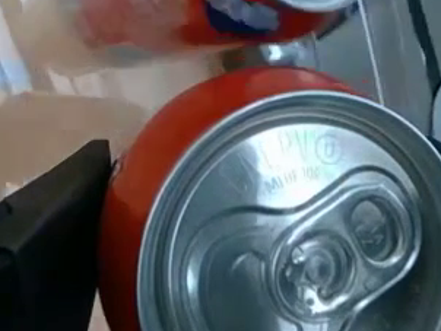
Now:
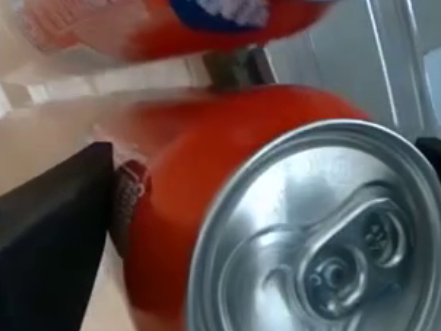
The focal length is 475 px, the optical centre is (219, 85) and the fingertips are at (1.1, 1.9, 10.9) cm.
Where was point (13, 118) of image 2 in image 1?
[39, 109]
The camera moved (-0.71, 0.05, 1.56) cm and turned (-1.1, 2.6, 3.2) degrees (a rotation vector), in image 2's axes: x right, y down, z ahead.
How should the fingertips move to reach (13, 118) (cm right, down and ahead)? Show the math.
Same point in image 1: (39, 109)
Lens distortion: small
With the camera's turn undone = (39, 109) rotated by (1.1, -2.6, -3.2) degrees = (16, 111)
Parallax in y = 111 − 118 = -7 px, too small to triangulate
Estimated depth ≈ 17.5 cm
Right of the camera = (x − centre x) × depth / focal length = (13 − 219) × 17.5 / 475 = -7.6 cm
Down from the camera = (y − centre y) × depth / focal length = (118 − 85) × 17.5 / 475 = 1.2 cm
From the fingertips = (right, down, depth) − fingertips = (-7.6, 1.2, 17.5) − (1.1, 1.9, 10.9) = (-8.7, -0.7, 6.6) cm
Would closing now pinch that exact spot? no
